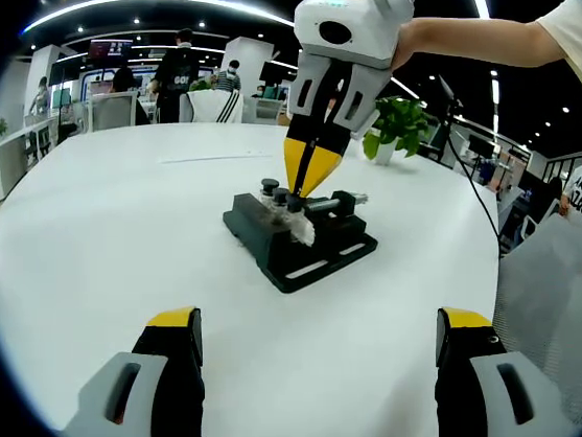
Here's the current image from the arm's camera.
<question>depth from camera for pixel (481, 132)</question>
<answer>377.3 cm</answer>
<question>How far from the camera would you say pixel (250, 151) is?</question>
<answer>58.1 cm</answer>
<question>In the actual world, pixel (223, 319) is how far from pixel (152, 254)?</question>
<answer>10.4 cm</answer>
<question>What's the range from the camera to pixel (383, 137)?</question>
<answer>67.8 cm</answer>
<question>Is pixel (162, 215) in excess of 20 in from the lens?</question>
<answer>No</answer>
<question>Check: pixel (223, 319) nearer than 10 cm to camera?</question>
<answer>No</answer>
